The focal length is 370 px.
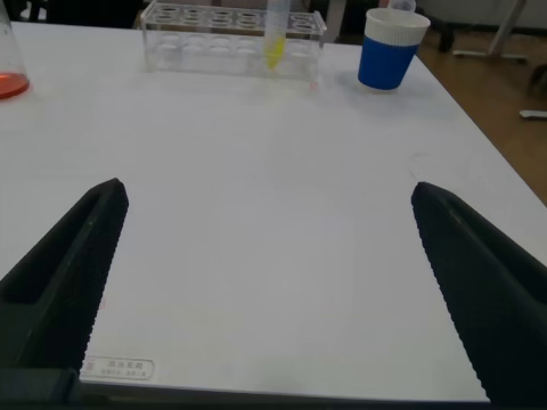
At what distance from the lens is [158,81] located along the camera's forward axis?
0.482 meters

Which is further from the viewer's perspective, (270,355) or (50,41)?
(50,41)

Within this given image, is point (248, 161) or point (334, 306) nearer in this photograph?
point (334, 306)

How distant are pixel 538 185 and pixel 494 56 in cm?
158.1

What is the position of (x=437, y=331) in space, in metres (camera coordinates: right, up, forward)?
(0.110, -0.086, 0.257)

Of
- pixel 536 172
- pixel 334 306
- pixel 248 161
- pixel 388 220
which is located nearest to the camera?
pixel 334 306

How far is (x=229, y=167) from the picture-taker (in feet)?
1.186

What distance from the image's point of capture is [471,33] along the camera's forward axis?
327.6 centimetres

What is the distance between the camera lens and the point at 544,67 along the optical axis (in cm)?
268.9

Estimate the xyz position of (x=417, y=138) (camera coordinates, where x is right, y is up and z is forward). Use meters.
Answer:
(0.164, 0.076, 0.439)

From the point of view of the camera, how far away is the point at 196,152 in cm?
37.5

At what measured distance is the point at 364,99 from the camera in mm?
497

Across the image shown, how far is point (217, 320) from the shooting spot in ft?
0.790

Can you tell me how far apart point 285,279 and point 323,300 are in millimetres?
30

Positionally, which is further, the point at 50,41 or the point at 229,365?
the point at 50,41

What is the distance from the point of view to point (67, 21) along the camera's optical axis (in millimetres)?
988

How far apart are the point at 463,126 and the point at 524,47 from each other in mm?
3357

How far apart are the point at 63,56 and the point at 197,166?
13.17 inches

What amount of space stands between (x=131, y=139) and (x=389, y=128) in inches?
11.61

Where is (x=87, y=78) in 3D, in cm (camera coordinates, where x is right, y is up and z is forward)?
(-24.7, 16.9, 47.1)

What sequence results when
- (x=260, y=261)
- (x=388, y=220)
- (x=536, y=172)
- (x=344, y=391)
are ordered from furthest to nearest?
(x=536, y=172) → (x=388, y=220) → (x=260, y=261) → (x=344, y=391)

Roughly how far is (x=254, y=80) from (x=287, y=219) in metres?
0.269

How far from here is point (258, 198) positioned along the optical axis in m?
0.334
